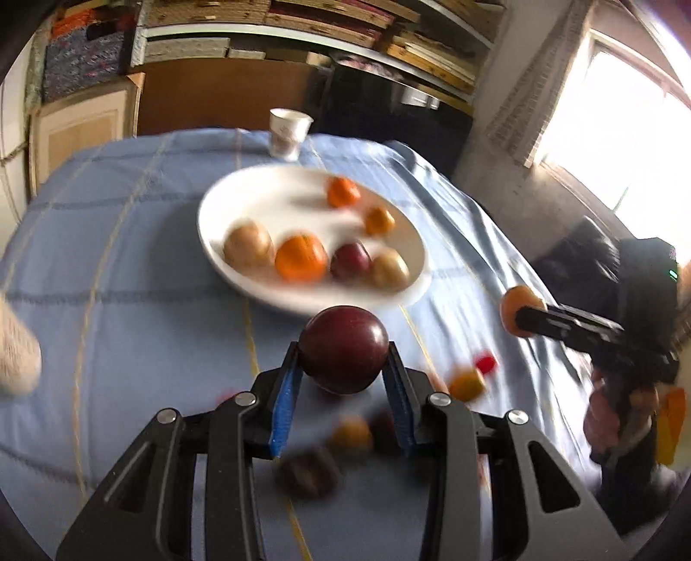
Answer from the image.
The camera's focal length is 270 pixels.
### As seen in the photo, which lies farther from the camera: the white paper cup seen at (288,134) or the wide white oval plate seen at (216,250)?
The white paper cup.

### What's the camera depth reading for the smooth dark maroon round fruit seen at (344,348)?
100 millimetres.

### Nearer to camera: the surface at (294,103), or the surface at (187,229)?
The surface at (187,229).

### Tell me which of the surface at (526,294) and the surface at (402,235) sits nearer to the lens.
The surface at (526,294).

